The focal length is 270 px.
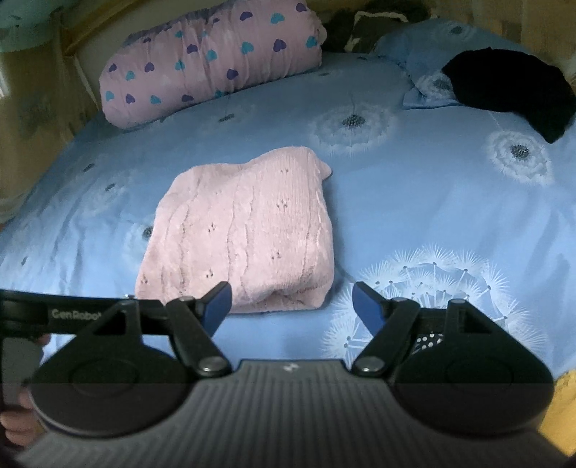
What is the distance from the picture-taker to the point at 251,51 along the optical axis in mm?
699

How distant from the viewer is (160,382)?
0.156 ft

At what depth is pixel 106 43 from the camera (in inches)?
39.74

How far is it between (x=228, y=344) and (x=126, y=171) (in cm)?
60.1

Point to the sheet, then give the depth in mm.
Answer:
(451, 201), 273 mm

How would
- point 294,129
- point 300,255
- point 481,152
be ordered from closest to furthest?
point 300,255 → point 481,152 → point 294,129

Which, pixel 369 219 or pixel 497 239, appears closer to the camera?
pixel 497 239

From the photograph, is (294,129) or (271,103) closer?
(294,129)

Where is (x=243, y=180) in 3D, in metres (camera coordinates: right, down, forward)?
(-0.048, -0.057, 0.279)

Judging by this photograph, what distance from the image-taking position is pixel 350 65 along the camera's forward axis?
0.77 meters

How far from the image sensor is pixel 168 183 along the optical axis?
1.593ft

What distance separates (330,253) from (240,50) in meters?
0.78

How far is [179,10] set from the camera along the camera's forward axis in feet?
3.14

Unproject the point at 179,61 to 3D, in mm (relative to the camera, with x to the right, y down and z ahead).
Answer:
(-372, -573, 715)

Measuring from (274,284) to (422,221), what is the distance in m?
0.18

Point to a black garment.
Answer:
(512, 89)

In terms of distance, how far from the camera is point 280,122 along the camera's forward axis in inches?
21.56

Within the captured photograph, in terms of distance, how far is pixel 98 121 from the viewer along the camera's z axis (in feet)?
4.07

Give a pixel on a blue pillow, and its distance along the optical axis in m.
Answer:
[425, 86], 0.455 m

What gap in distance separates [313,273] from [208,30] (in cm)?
90.4
